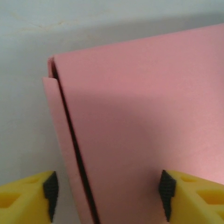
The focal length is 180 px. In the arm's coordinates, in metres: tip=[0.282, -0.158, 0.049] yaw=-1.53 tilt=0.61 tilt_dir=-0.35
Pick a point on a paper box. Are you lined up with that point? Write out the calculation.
Paper box: pixel (153, 117)
Where the gripper would land if it went straight down: (109, 179)
Error right in the picture ≈ 0.025 m
Error up in the picture ≈ 0.032 m
Picture right, in the arm's axes = (cos(yaw), sin(yaw)) = (cos(-1.53), sin(-1.53)) = (0.041, -0.999)
Picture up, in the arm's axes = (-sin(yaw), cos(yaw)) = (0.999, 0.041)
Move = error right · picture right + error up · picture up = 0.025 · (0.041, -0.999) + 0.032 · (0.999, 0.041) = (0.033, -0.024) m
Goal = tip + move = (0.282, -0.158) + (0.033, -0.024) = (0.315, -0.182) m
Distance to move = √(0.033² + (-0.024)²) = 0.041 m
Lined up (within 0.02 m)? 0.041 ≥ 0.02, so no
